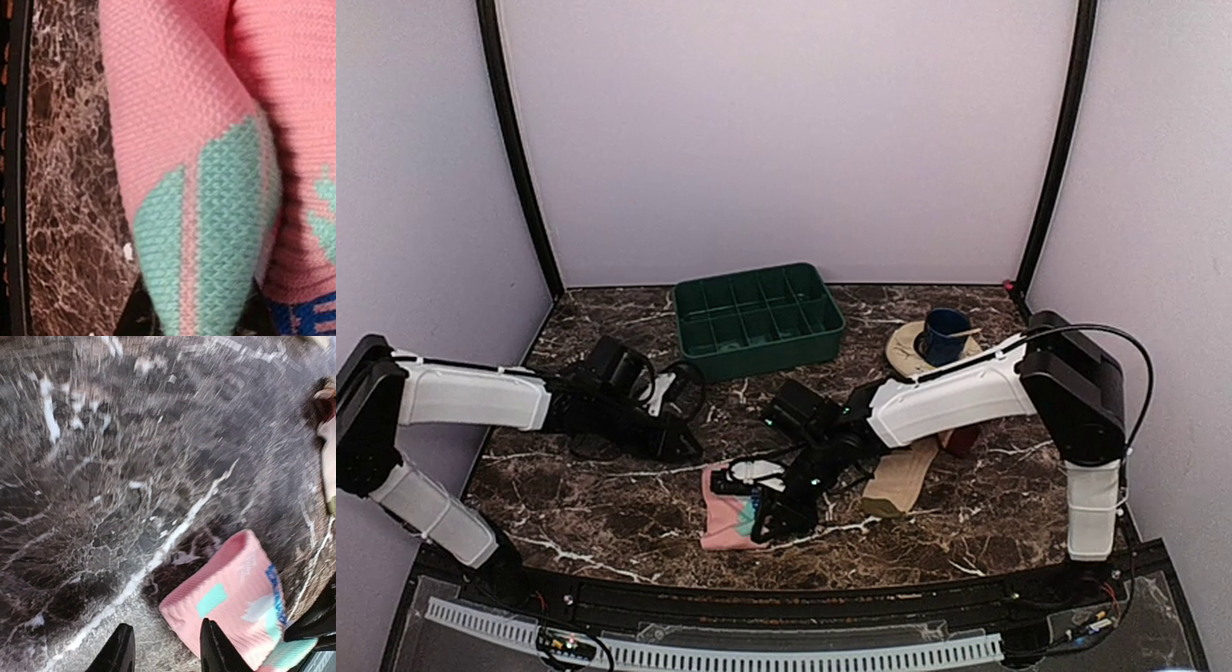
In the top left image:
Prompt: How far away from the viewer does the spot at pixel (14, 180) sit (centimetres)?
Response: 14.5 cm

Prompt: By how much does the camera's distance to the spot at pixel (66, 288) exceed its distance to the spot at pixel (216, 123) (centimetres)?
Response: 6.5 cm

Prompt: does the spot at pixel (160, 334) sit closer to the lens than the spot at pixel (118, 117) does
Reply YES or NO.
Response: YES

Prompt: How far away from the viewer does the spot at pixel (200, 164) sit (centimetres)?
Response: 7.1 cm

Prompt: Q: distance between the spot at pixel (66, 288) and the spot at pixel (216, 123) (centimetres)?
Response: 9.0 cm

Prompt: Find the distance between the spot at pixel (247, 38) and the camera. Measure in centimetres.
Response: 9.0 cm

